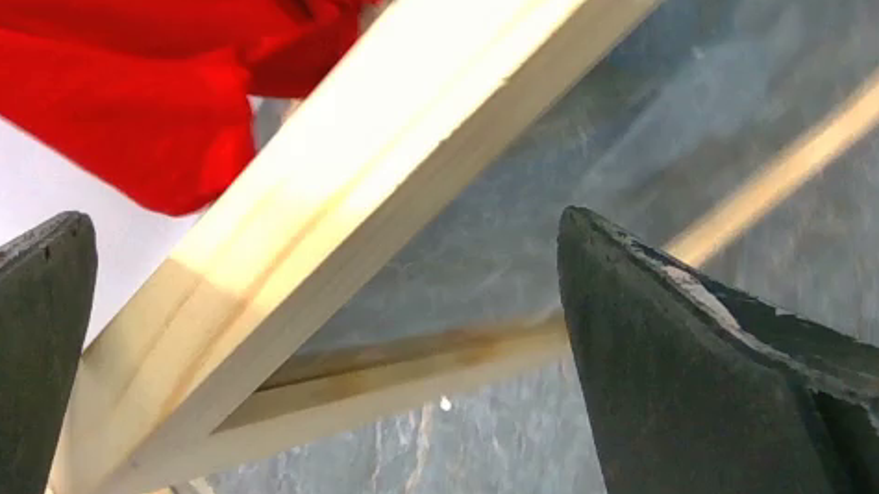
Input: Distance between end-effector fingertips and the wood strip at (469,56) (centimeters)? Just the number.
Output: 5.0
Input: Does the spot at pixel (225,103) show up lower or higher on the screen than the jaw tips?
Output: higher
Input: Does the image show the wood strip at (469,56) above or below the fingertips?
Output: above
